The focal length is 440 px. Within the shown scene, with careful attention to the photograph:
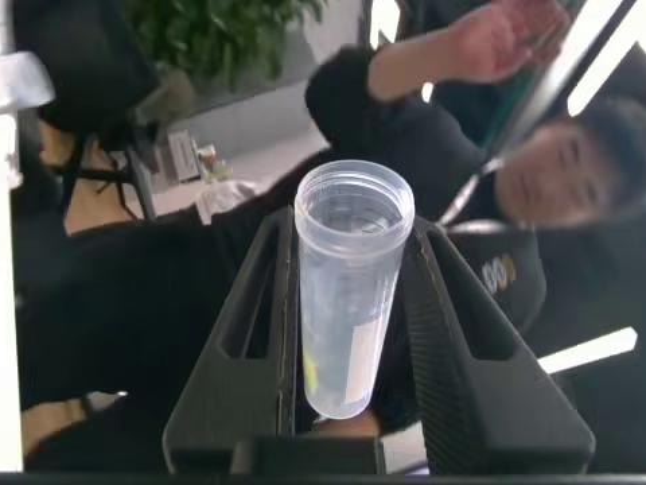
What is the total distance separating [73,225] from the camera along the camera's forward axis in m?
2.21

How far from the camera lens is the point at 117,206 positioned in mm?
3003

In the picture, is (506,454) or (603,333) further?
(603,333)

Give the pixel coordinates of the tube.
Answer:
(350, 286)

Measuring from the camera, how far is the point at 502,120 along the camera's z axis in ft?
13.67

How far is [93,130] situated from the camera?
3.547 ft

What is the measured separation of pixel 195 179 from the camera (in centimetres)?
309.4

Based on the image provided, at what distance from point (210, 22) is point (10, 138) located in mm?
2463

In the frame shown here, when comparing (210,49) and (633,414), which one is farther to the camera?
(633,414)

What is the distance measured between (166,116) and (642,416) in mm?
4292

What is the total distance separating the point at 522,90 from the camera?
12.790 feet

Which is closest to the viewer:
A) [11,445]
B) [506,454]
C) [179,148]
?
[506,454]

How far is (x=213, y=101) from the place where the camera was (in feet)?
10.27

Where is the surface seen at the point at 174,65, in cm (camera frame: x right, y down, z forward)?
(-92.3, -109.6, 269.1)

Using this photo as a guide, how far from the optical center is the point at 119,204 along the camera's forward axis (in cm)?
306.2

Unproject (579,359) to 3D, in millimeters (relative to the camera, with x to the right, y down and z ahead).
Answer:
(2215, 1007, 3779)

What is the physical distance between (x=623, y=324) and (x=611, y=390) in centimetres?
65.0

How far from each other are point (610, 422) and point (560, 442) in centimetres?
473.5
